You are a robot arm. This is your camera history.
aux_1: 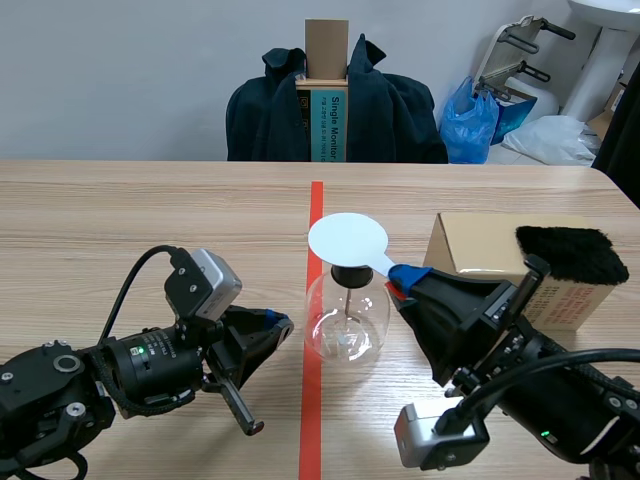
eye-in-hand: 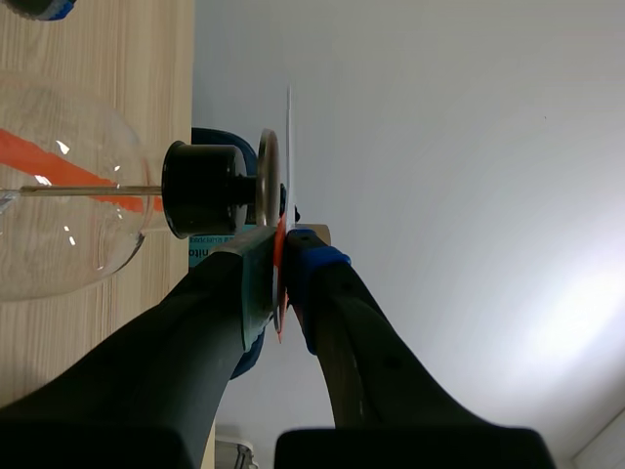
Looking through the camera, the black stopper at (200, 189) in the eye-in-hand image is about one hundred thirty-eight millimetres away.
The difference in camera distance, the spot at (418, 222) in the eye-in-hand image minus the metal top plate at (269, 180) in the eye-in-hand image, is one thousand sixty-five millimetres.
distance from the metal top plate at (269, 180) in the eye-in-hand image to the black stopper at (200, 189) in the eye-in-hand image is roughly twenty-five millimetres
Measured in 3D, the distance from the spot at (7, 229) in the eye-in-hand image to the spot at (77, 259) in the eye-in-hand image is sixty-five millimetres.
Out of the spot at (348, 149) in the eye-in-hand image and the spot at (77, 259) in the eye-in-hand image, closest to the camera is the spot at (77, 259) in the eye-in-hand image.
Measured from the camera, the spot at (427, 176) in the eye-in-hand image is one thousand one hundred twelve millimetres away.
